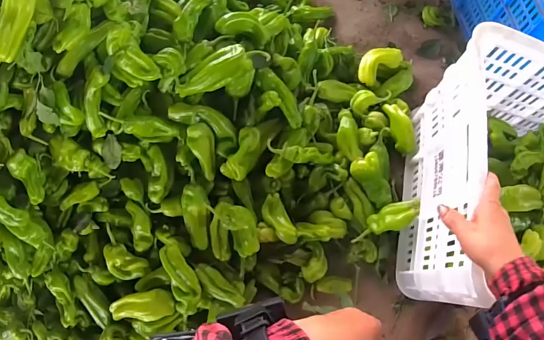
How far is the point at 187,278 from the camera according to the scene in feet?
1.955

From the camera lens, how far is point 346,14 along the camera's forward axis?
0.840m

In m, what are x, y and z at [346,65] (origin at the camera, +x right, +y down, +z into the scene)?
(0.148, -0.223, 0.756)

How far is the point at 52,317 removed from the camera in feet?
2.073

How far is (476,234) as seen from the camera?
329 mm

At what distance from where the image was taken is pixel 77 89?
1.945ft

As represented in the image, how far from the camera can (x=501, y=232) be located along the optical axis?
0.321 m

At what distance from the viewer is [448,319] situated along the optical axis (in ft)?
2.051

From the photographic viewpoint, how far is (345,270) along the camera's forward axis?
2.226 ft

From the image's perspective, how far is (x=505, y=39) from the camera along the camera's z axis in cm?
46.6

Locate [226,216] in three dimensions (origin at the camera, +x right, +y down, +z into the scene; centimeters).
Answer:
(-7.6, 7.5, 61.4)

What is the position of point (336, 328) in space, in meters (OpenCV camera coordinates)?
(0.054, 0.138, 0.301)
